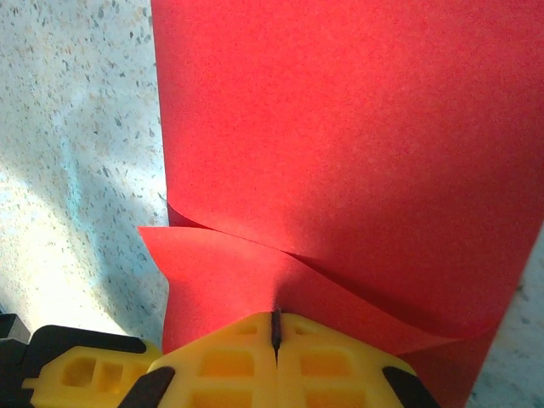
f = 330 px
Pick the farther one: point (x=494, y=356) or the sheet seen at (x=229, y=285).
The sheet seen at (x=229, y=285)
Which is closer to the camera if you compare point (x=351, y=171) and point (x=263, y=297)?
Point (x=351, y=171)
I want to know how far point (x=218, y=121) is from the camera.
3.5 inches
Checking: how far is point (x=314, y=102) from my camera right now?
2.8 inches
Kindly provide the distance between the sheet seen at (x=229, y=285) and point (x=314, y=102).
2.4 inches
